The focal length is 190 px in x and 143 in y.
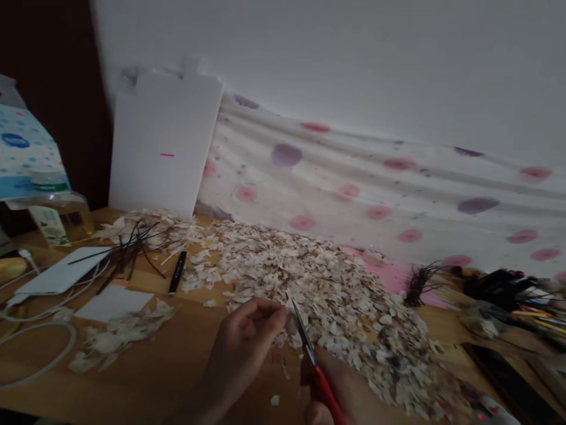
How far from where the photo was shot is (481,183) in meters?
0.58

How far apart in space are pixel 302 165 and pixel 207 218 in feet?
1.45

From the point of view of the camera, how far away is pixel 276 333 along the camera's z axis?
19.8cm

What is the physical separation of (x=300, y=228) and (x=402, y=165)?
41.3 centimetres

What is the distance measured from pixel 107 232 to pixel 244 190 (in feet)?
1.34

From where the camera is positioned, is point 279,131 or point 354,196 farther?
point 354,196

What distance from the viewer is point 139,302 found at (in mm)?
333

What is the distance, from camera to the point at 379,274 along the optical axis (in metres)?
0.66

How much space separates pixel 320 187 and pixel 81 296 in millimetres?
663

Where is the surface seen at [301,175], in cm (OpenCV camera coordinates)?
(5.6, -15.4, 59.7)

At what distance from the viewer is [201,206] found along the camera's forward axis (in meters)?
0.69

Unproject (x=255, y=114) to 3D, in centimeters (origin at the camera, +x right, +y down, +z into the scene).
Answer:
(-7.5, -34.5, 49.1)

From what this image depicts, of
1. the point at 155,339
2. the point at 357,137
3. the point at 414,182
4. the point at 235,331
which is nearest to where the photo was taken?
the point at 235,331

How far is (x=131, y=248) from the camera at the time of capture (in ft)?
1.42

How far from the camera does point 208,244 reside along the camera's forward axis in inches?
21.48

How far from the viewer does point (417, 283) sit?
24.65 inches

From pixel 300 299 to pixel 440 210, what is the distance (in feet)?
1.94

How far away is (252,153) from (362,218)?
0.48 metres

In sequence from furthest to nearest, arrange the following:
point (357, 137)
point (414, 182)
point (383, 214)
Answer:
point (383, 214) > point (414, 182) > point (357, 137)

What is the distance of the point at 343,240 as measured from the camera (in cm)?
74.5

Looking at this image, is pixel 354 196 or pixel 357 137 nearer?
pixel 357 137

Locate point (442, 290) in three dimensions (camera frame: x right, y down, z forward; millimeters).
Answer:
(527, 343, 658)

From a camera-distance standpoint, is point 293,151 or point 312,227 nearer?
point 293,151
